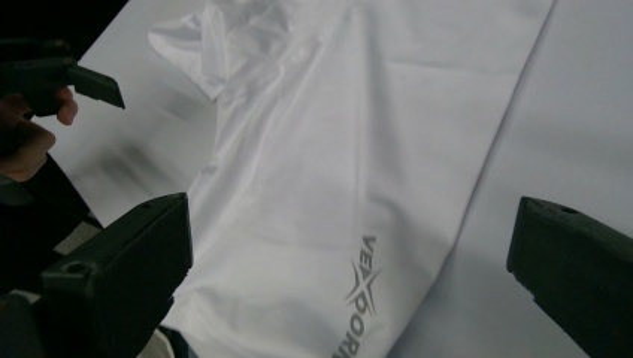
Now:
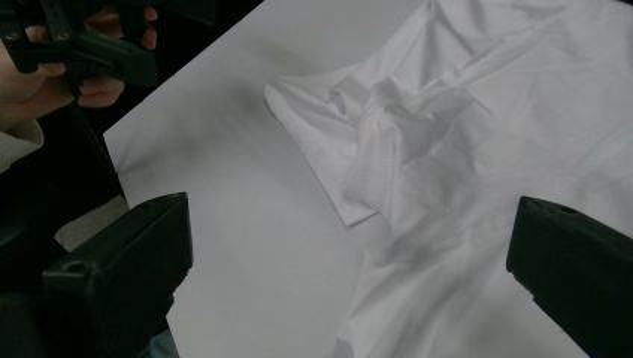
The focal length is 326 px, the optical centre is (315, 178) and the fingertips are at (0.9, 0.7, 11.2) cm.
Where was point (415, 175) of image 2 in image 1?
[236, 37]
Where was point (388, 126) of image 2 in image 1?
[214, 10]
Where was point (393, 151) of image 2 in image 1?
[220, 26]
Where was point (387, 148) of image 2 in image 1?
[217, 24]
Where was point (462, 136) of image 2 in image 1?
[277, 11]
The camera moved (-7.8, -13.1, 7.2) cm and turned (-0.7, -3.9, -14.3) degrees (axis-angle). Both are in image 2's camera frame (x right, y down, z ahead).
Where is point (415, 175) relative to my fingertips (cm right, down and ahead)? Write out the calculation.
In image 1: (236, 37)
Lens distortion: small
Without the rotation = (236, 37) rotated by (0.7, 3.9, 14.3) degrees = (296, 21)
Disparity in y = 21 − 175 = -154 px
Pixels from centre = 21 − 178 = -157 px
Depth = (focal length × move down − pixels from centre × move ahead) / disparity = (326 × (-13.1) − (-157) × 7.2) / (-154) = (-4270.6 − (-1130.4)) / (-154) = -3140.2 / (-154) = 20.4 cm
Right of the camera = (x − centre x) × depth / focal length = (415 − 315) × 20.4 / 326 = 6.3 cm
Down from the camera = (y − centre y) × depth / focal length = (175 − 178) × 20.4 / 326 = -0.2 cm
Offset = (right, down, depth) − fingertips = (6.3, -0.2, 20.4) − (0.9, 0.7, 11.2) = (5.4, -0.9, 9.2) cm
Would closing now pinch that exact spot? no
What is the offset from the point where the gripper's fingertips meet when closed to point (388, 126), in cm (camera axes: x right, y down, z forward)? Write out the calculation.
In image 1: (214, 10)
Lens distortion: small
Without the rotation = (214, 10) rotated by (0.7, 3.9, 14.3) degrees = (281, -10)
Disparity in y = -10 − 126 = -136 px
Pixels from centre = -10 − 178 = -188 px
Depth = (focal length × move down − pixels from centre × move ahead) / disparity = (326 × (-13.1) − (-188) × 7.2) / (-136) = (-4270.6 − (-1353.6)) / (-136) = -2917 / (-136) = 21.4 cm
Right of the camera = (x − centre x) × depth / focal length = (388 − 315) × 21.4 / 326 = 4.8 cm
Down from the camera = (y − centre y) × depth / focal length = (126 − 178) × 21.4 / 326 = -3.4 cm
Offset = (right, down, depth) − fingertips = (4.8, -3.4, 21.4) − (0.9, 0.7, 11.2) = (3.9, -4.1, 10.2) cm
Would closing now pinch that exact spot? no
